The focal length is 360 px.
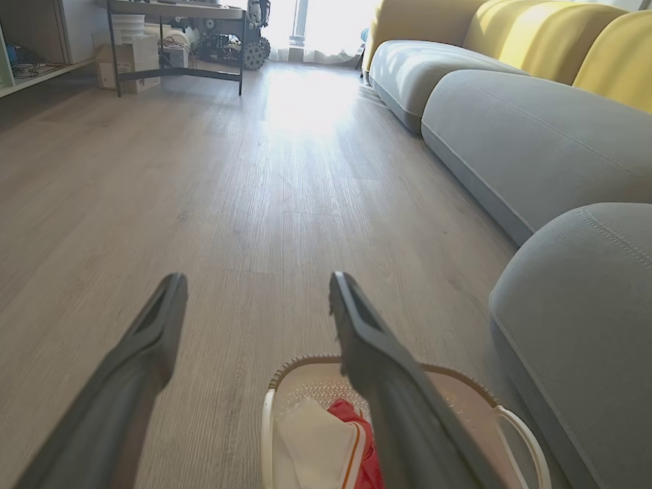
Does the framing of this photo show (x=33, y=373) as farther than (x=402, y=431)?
Yes

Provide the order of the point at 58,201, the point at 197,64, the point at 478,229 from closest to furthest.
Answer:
1. the point at 58,201
2. the point at 478,229
3. the point at 197,64

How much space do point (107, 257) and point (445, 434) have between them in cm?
90.7

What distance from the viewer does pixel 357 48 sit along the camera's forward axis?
3.605 m

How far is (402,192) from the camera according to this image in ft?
4.409

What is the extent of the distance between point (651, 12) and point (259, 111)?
1685mm

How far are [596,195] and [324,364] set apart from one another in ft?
2.357

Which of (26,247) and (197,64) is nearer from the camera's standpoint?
(26,247)

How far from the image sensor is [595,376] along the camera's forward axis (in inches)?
19.31

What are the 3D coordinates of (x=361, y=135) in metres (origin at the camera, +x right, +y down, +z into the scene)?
(0.167, -0.542, 1.827)

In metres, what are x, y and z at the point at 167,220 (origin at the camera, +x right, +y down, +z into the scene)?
(-0.450, -0.069, 0.963)

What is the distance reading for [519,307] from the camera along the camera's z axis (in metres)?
0.627

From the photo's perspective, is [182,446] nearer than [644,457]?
No

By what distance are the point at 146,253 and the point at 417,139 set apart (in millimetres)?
1497

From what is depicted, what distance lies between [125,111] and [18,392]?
1602 millimetres

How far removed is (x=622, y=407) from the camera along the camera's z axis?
0.451 meters

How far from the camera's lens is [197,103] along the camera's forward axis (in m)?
1.967

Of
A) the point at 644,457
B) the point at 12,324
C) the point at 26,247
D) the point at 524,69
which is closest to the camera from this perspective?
the point at 644,457

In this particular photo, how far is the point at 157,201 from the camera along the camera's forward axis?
103.5 cm

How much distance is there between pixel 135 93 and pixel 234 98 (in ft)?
1.924

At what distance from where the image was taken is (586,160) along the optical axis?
87.5 cm

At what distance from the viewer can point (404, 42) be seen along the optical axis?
2402mm

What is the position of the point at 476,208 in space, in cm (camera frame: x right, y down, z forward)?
(51.1, -12.5, 133.0)
